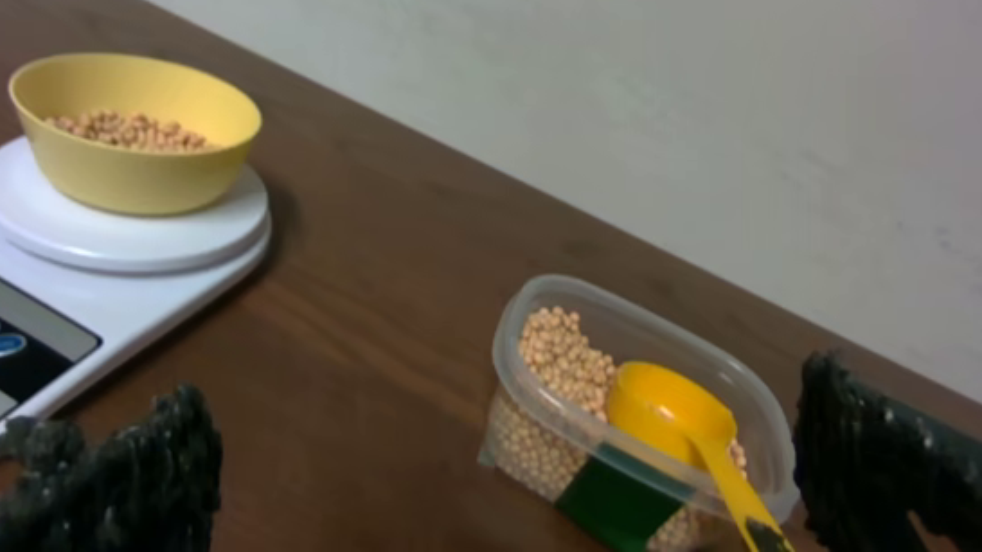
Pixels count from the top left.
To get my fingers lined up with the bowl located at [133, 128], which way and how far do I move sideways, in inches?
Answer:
8.2 to the left
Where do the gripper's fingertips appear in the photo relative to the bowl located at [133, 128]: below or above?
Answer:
below
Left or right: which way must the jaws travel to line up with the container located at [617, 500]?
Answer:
right
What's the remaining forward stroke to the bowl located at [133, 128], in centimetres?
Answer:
25.5
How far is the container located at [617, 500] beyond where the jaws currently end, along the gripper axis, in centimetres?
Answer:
11.8
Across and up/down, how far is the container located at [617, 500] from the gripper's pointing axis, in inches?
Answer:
2.3 to the right; 6.0 down
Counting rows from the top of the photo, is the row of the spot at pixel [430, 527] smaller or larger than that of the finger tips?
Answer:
larger
